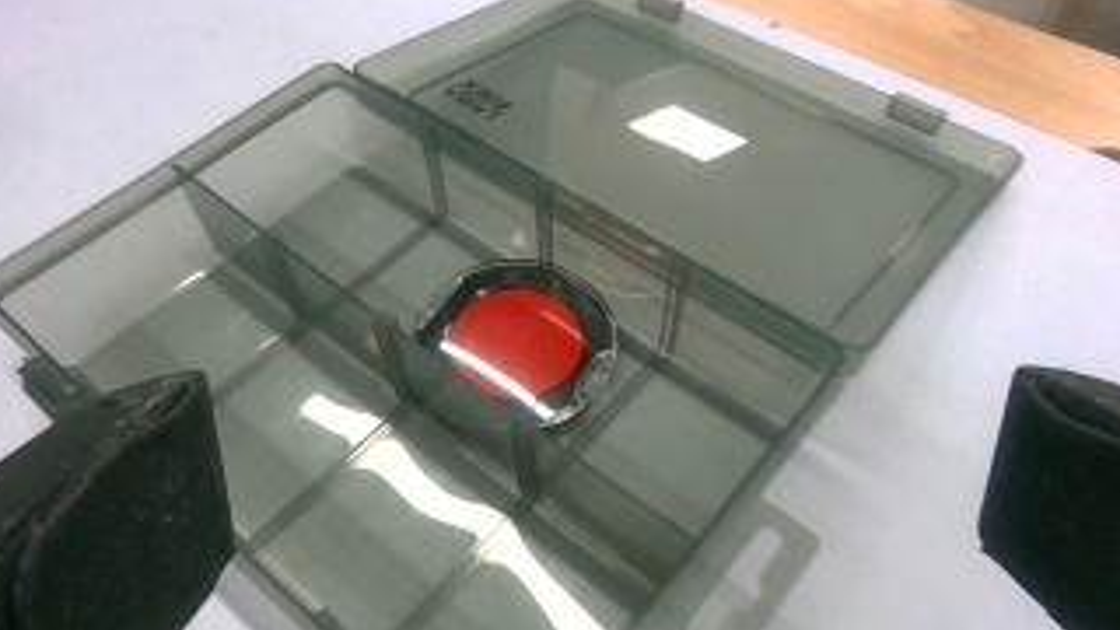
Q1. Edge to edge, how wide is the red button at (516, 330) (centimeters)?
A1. 4.0 cm

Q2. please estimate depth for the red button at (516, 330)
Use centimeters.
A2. 23.3 cm

